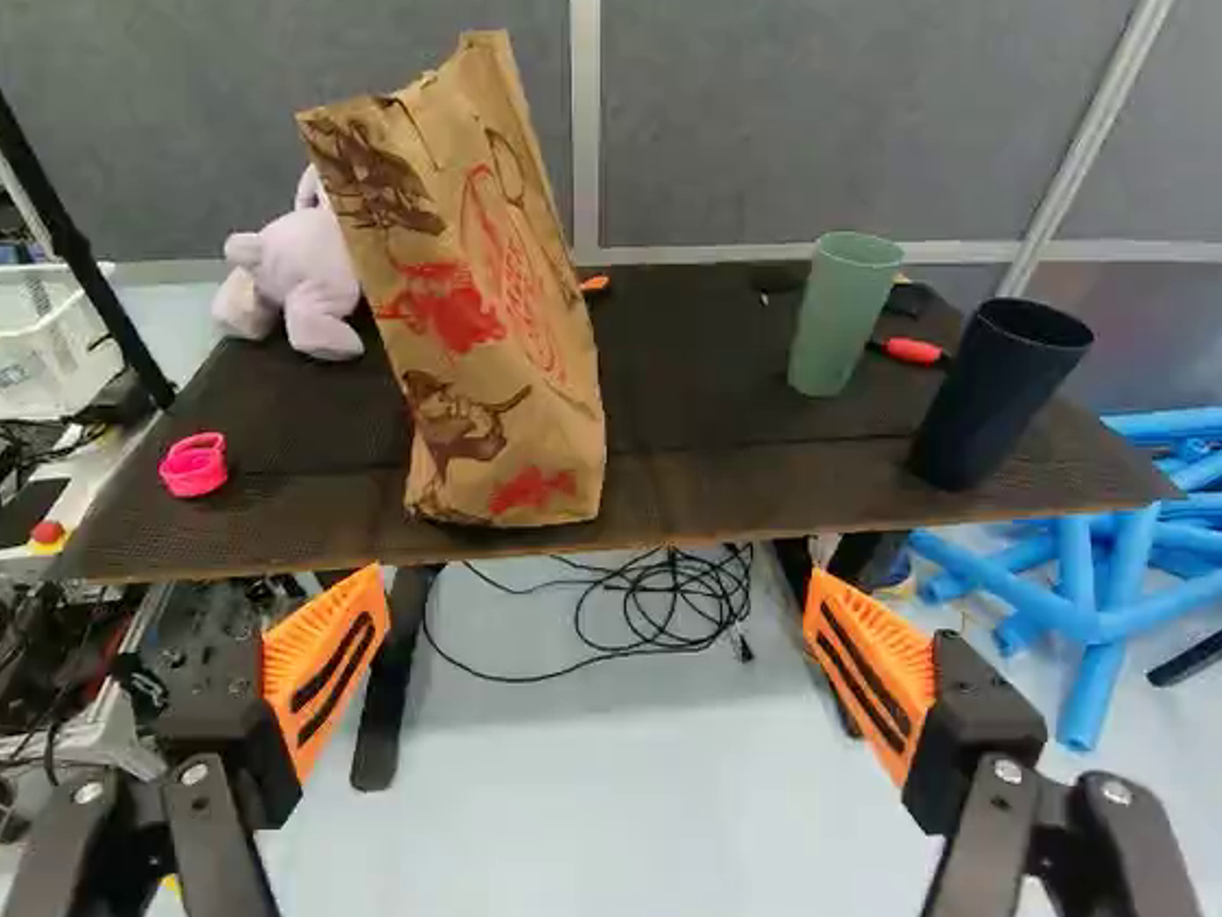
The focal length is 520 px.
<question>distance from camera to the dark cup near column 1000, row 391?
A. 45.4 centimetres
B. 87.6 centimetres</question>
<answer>A.</answer>
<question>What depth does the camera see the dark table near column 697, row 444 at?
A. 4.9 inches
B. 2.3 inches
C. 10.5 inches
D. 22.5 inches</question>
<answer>D.</answer>
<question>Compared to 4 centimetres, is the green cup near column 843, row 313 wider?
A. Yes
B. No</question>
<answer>A.</answer>
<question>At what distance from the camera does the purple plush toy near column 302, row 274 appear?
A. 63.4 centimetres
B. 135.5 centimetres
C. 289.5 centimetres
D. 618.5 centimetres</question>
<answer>A.</answer>
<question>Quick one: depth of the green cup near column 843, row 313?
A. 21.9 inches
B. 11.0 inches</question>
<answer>A.</answer>
